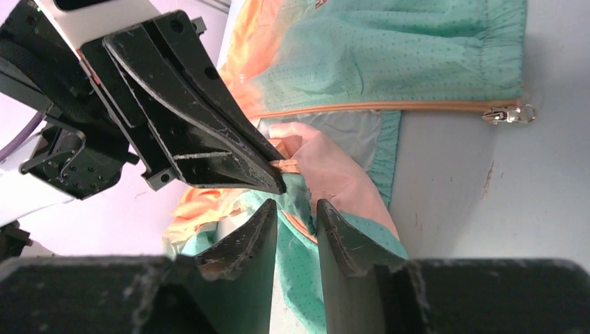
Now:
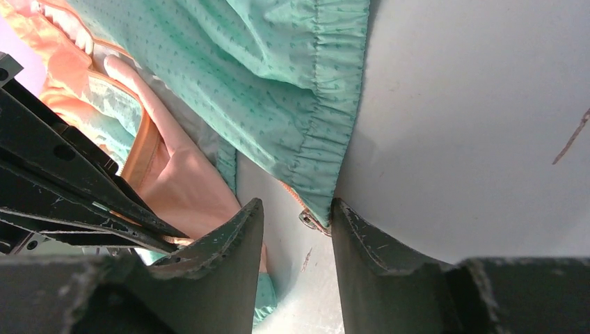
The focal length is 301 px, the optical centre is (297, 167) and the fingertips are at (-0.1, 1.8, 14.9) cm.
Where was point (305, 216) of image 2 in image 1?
[494, 114]
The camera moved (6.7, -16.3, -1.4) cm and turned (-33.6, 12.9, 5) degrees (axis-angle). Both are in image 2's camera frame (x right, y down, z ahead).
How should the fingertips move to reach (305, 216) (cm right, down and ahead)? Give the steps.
Match in image 1: (494, 114)
Lens distortion: small
With the camera's turn undone = (494, 114) rotated by (33.6, -12.9, -5) degrees = (441, -115)
Disparity in y = -115 − 216 = -331 px
Pixels from centre = -115 − 167 = -282 px
Depth = (focal length × move down − pixels from centre × move ahead) ÷ disparity = (301 × (-16.3) − (-282) × (-1.4)) ÷ (-331) = (-4906.3 − 394.8) ÷ (-331) = -5301.1 ÷ (-331) = 16.0 cm
Right of the camera = (x − centre x) × depth ÷ focal length = (305 − 297) × 16.0 ÷ 301 = 0.4 cm
Down from the camera = (y − centre y) × depth ÷ focal length = (216 − 167) × 16.0 ÷ 301 = 2.6 cm
Offset = (right, down, depth) − fingertips = (0.4, 2.6, 16.0) − (-0.1, 1.8, 14.9) = (0.5, 0.8, 1.1) cm
Would the fingertips close on that exact spot? maybe
